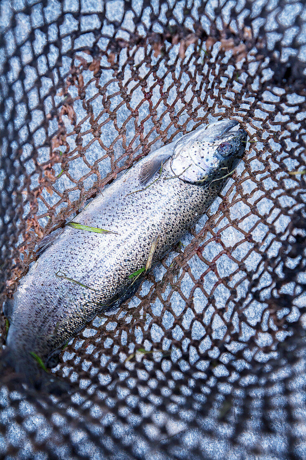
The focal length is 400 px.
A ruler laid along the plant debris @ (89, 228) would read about 7 cm.
